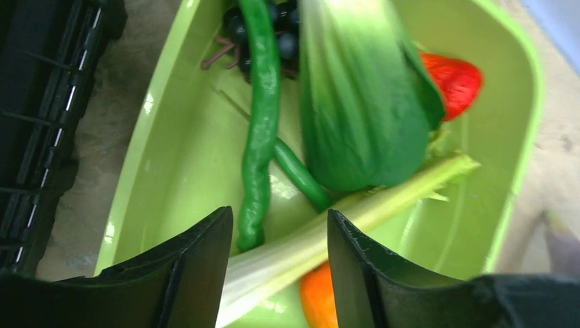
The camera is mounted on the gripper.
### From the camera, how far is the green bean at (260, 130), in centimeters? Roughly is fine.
Roughly 21 cm.

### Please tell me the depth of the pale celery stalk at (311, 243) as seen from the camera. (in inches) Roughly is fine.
Roughly 9 in.

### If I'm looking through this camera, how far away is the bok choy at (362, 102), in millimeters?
Roughly 187 mm.

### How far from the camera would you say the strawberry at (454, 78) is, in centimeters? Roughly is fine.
Roughly 24 cm.

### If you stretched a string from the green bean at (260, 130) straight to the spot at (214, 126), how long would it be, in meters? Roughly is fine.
Roughly 0.06 m.

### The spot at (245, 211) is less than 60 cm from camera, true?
Yes.

